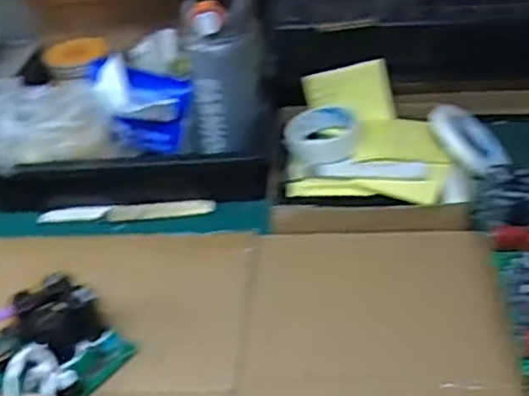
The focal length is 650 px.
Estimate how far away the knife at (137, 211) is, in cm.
77.4
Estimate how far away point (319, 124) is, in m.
0.788
